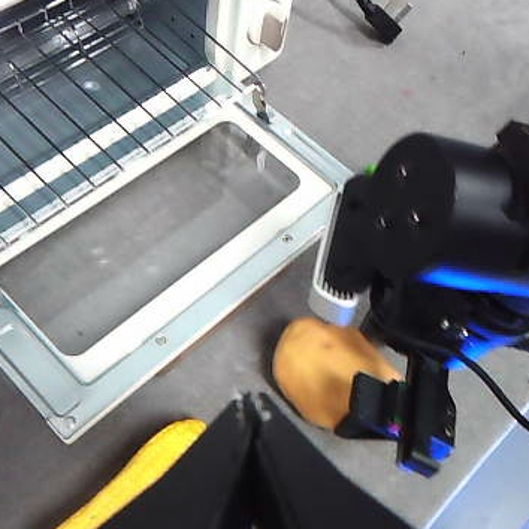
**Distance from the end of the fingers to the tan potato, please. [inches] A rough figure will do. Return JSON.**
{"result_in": 13}

